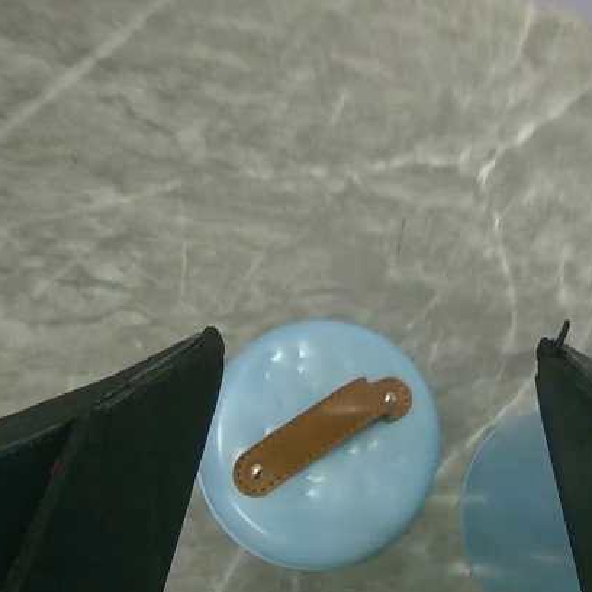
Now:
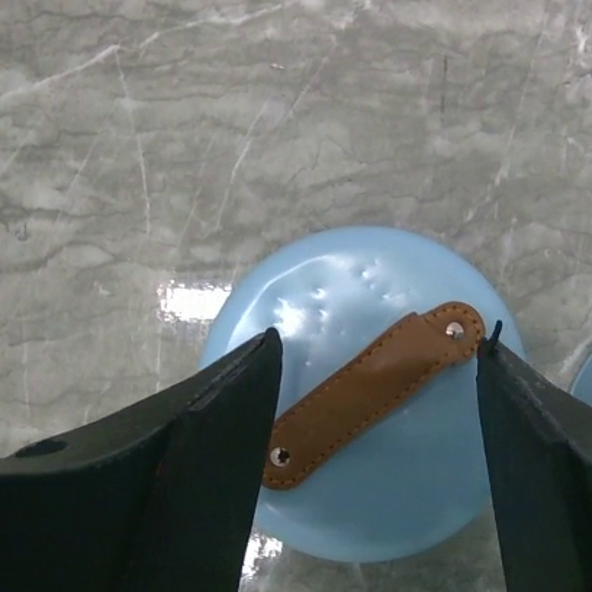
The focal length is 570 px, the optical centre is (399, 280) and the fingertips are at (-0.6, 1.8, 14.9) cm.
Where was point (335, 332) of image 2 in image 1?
[307, 383]
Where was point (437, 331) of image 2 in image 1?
[378, 395]
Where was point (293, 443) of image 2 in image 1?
[268, 461]
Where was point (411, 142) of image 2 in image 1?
[374, 272]
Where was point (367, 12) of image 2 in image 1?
[354, 183]
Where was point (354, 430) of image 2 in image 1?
[313, 454]
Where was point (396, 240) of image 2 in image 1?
[357, 332]
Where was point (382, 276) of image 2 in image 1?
[344, 353]
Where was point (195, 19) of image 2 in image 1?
[238, 172]
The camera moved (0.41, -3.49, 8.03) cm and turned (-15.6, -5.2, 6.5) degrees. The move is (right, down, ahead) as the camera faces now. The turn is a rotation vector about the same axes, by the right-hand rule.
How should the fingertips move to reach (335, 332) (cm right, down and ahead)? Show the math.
Same point in image 1: (307, 383)
Lens distortion: small
Corrected for the turn = (307, 383) rotated by (15.6, 5.2, -6.5) degrees = (364, 233)
Disparity in y = 233 - 332 = -99 px
Pixels from centre = 233 - 280 = -47 px
Depth = (focal length · move down - pixels from centre · move ahead) / disparity = (570 · (-3.49) - (-47) · 8.03) / (-99) = (-1989.3 - (-377.41)) / (-99) = -1611.89 / (-99) = 16.3 cm
Right of the camera = (x - centre x) · depth / focal length = (335 - 399) · 16.3 / 570 = -1.8 cm
Down from the camera = (y - centre y) · depth / focal length = (332 - 280) · 16.3 / 570 = 1.5 cm
From the fingertips = (right, down, depth) - fingertips = (-1.8, 1.5, 16.3) - (-0.6, 1.8, 14.9) = (-1.2, -0.3, 1.4) cm
Between the fingers? maybe
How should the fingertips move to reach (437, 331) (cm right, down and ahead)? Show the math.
Same point in image 1: (378, 395)
Lens distortion: small
Corrected for the turn = (378, 395) rotated by (15.6, 5.2, -6.5) degrees = (434, 237)
Disparity in y = 237 - 331 = -94 px
Pixels from centre = 237 - 280 = -43 px
Depth = (focal length · move down - pixels from centre · move ahead) / disparity = (570 · (-3.49) - (-43) · 8.03) / (-94) = (-1989.3 - (-345.29)) / (-94) = -1644.01 / (-94) = 17.5 cm
Right of the camera = (x - centre x) · depth / focal length = (437 - 399) · 17.5 / 570 = 1.2 cm
Down from the camera = (y - centre y) · depth / focal length = (331 - 280) · 17.5 / 570 = 1.6 cm
From the fingertips = (right, down, depth) - fingertips = (1.2, 1.6, 17.5) - (-0.6, 1.8, 14.9) = (1.8, -0.2, 2.6) cm
Between the fingers? no
